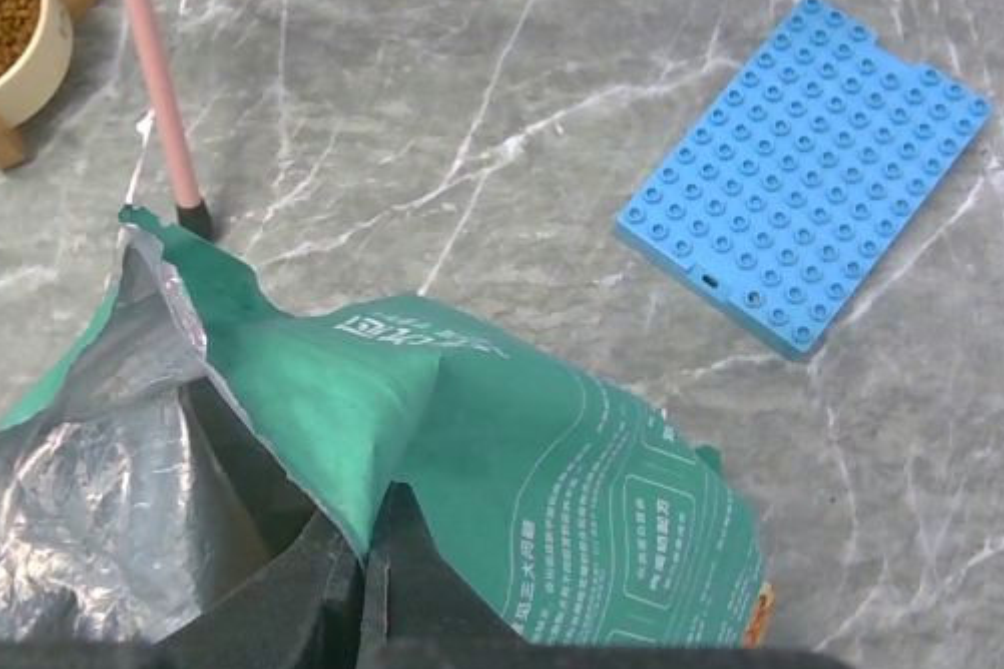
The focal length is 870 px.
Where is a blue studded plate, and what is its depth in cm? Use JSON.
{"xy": [776, 203], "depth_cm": 49.1}
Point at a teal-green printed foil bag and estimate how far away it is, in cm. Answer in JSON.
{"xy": [594, 531], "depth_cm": 19.5}
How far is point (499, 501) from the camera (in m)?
0.175
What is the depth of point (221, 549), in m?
0.139
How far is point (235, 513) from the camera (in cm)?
14.1
